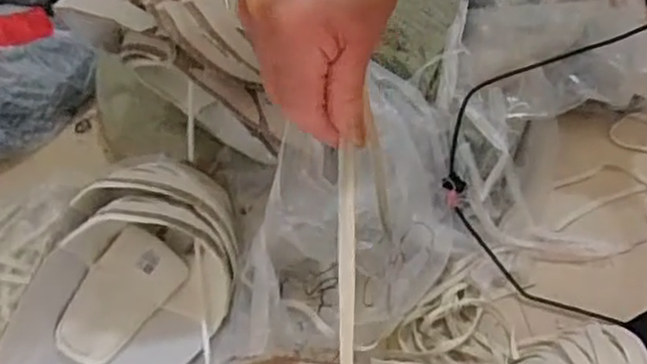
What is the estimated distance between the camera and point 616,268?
71.5 centimetres

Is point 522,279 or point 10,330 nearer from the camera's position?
point 10,330

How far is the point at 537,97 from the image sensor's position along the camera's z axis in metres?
0.729

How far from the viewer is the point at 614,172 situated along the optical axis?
77.0 centimetres

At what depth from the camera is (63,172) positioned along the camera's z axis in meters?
0.876

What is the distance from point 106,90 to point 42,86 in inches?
3.62

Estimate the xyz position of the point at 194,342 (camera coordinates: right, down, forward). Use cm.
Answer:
(-13.0, 16.5, 72.5)

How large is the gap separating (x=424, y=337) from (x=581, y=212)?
9.43 inches

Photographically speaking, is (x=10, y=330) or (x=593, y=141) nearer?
(x=10, y=330)

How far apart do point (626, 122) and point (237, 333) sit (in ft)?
1.773

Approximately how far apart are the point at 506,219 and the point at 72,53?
59.5 centimetres

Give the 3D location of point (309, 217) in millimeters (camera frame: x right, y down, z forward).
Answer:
(-12, 35, 676)

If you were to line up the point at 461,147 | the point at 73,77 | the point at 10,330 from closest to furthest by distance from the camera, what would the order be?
the point at 10,330, the point at 461,147, the point at 73,77

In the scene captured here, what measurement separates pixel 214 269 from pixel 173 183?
10.5cm

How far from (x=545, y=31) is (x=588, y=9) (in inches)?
2.27

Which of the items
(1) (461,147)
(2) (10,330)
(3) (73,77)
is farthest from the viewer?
(3) (73,77)

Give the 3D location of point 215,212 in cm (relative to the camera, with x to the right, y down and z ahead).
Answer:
(-10.8, 2.9, 69.8)

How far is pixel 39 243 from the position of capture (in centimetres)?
73.5

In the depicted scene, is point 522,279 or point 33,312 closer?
point 33,312

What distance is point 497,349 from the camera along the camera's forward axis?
2.231 ft

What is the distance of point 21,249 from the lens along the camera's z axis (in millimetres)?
734

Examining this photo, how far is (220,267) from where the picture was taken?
722mm

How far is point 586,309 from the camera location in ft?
2.276
